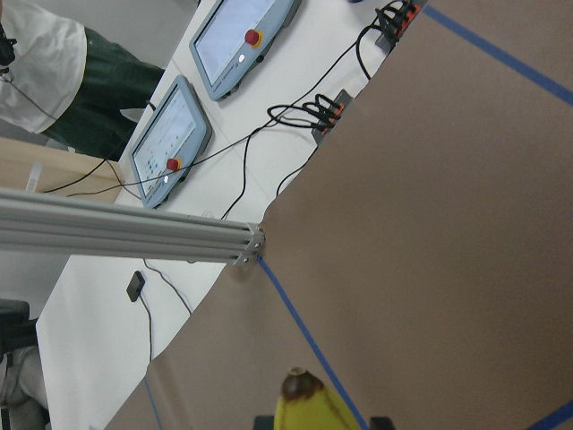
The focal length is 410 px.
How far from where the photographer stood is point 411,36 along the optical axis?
1.634 ft

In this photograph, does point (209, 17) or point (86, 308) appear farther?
point (86, 308)

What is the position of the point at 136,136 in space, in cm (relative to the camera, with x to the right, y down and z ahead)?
(-42.5, -21.7, 116.9)

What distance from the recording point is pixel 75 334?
1.33m

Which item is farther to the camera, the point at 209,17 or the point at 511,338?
the point at 209,17

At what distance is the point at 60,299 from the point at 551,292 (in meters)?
1.51

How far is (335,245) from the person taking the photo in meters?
0.54

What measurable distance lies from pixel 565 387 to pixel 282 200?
1.296ft

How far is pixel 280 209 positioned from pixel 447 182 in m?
0.25

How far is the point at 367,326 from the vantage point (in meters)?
0.49

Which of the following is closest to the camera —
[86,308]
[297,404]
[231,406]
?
[297,404]

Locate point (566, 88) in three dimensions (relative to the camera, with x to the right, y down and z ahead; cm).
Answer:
(25.8, -11.6, 38.0)

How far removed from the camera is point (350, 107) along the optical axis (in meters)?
0.55

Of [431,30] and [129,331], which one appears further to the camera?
[129,331]

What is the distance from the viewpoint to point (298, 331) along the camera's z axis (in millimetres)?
560

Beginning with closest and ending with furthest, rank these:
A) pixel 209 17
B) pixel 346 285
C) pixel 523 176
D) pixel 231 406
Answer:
pixel 523 176
pixel 346 285
pixel 231 406
pixel 209 17

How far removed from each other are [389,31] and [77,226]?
1.578 feet

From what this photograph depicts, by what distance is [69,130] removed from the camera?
149.5 cm

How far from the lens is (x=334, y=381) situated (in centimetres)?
51.1

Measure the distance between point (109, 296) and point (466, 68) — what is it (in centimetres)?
110.1

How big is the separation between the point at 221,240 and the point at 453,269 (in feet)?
0.99

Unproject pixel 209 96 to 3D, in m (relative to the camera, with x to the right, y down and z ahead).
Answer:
(-0.173, -0.261, 0.922)

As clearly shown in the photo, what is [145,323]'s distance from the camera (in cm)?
103.9
